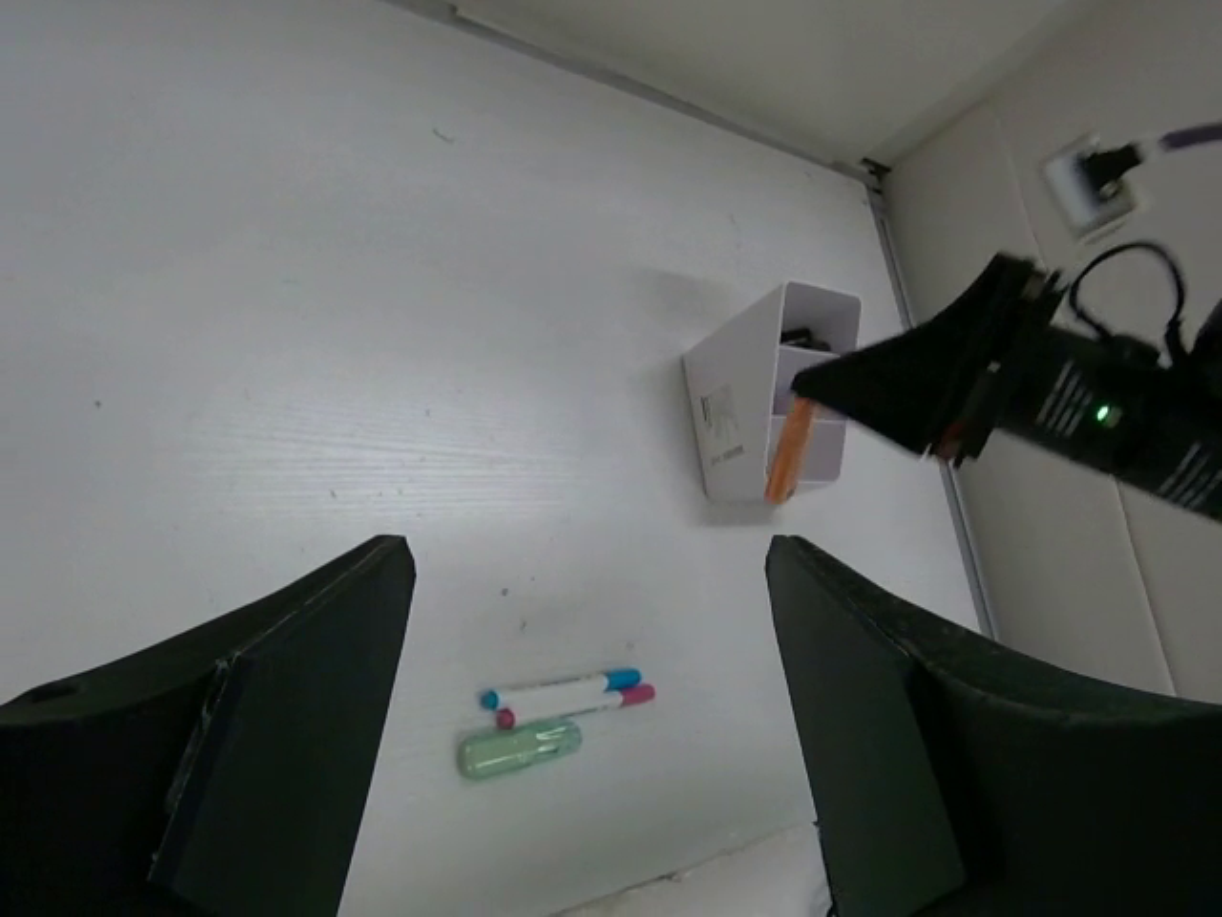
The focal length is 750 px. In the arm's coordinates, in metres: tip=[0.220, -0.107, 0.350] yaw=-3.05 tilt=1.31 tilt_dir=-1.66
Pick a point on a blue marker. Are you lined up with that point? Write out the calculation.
Blue marker: pixel (575, 688)
Spot straight below the gripper: (277, 684)
Error right in the image ~ 0.192 m
Error up in the image ~ 0.005 m
Image right, in the arm's axes = (cos(yaw), sin(yaw)) = (cos(-3.05), sin(-3.05)) = (-0.996, -0.091)
Image up, in the arm's axes = (-sin(yaw), cos(yaw)) = (0.091, -0.996)
Move = error right * image right + error up * image up = 0.192 * (-0.996, -0.091) + 0.005 * (0.091, -0.996) = (-0.191, -0.022) m
New position = tip + move = (0.220, -0.107) + (-0.191, -0.022) = (0.029, -0.129) m
Distance to move = sqrt((-0.191)**2 + (-0.022)**2) = 0.192 m
Lined up (within 0.02 m)? 0.192 >= 0.02, so no
